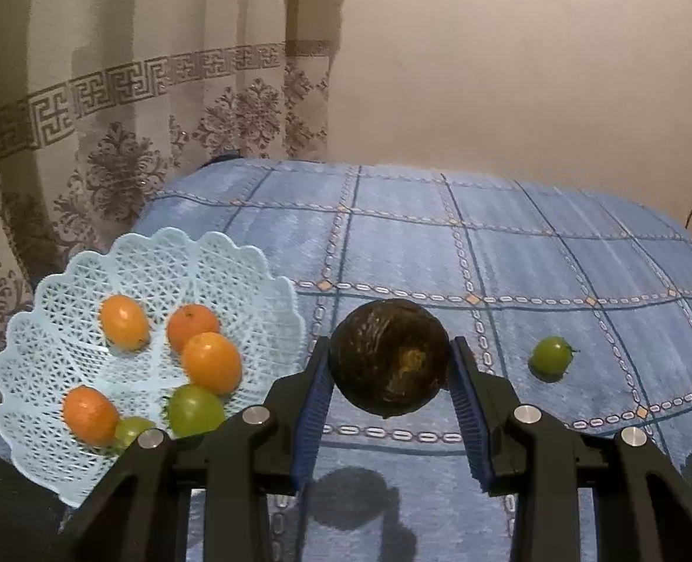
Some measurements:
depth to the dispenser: not in view
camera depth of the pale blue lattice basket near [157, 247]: 26.1 cm
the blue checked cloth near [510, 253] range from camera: 35.1 cm
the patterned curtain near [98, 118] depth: 33.0 cm
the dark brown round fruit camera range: 10.1 cm
